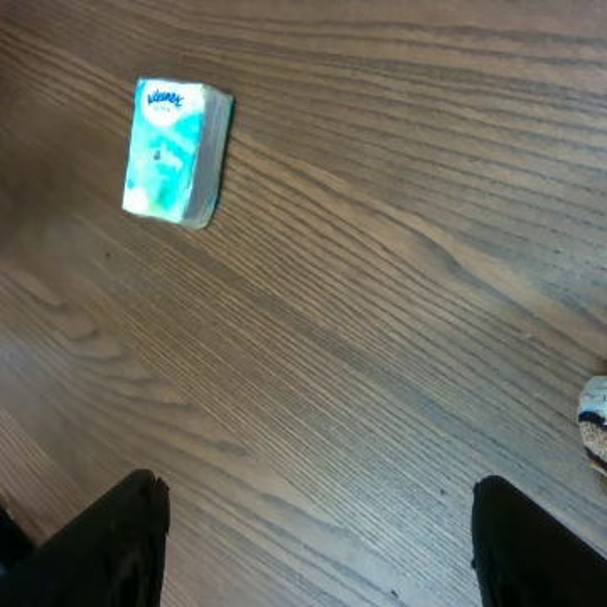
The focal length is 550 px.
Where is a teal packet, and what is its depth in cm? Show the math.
Pixel: (181, 108)
Edge pixels: (166, 220), (186, 83)
Size in pixels = √((186 − 166)² + (220 − 83)²) = 138 px
True size ≈ 7.3 cm
Distance from the camera = focal length × true size / size in pixels = 550 × 7.3 / 138 = 29.1 cm
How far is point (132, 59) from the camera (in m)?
0.342
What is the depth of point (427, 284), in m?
0.258
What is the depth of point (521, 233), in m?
0.236
